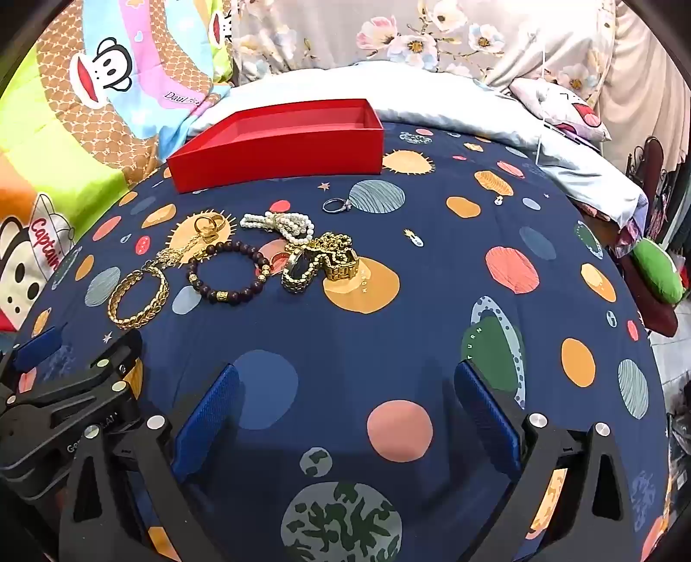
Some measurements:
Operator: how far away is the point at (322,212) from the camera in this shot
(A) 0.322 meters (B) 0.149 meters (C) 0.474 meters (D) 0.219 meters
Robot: D
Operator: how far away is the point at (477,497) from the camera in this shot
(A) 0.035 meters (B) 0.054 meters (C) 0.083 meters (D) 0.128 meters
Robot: C
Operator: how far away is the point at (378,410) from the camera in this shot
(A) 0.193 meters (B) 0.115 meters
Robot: B
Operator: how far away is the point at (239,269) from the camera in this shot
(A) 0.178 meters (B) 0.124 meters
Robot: A
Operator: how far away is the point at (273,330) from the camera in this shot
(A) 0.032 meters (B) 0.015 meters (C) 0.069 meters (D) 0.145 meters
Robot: D
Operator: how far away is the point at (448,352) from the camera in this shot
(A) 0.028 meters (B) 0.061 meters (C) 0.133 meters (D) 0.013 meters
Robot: C
